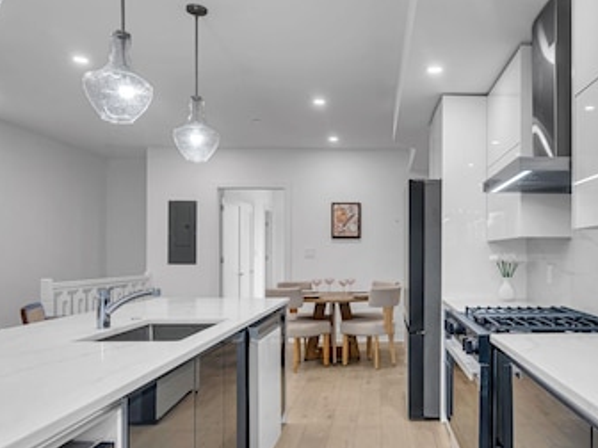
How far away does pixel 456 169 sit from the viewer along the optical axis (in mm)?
3373

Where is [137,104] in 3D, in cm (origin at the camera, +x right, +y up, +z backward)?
(-73, 57, -257)

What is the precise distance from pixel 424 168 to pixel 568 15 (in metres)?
4.79

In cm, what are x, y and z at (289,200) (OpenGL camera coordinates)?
(-7, 32, -686)

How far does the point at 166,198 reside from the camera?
7.18m

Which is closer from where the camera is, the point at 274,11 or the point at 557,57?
the point at 557,57

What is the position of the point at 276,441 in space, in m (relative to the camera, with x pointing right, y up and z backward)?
(-0.11, -1.34, -2.99)

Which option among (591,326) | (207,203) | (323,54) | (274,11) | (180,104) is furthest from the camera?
(207,203)

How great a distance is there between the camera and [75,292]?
6.03 m

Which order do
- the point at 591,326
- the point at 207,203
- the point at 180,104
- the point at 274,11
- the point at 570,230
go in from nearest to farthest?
the point at 591,326 → the point at 570,230 → the point at 274,11 → the point at 180,104 → the point at 207,203

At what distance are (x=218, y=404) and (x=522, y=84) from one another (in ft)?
7.12

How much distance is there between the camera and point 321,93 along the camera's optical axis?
14.8 feet

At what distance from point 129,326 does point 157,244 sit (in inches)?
194

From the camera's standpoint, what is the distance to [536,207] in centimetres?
238

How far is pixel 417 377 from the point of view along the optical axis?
133 inches

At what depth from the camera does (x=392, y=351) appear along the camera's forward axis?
5190 millimetres

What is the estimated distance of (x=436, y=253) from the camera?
3.29m

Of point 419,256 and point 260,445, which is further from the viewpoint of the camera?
point 419,256

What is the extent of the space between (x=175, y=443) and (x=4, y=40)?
137 inches

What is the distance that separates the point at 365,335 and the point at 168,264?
329 centimetres

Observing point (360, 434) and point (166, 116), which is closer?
point (360, 434)

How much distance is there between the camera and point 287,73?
409 cm

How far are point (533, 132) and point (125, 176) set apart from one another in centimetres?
731
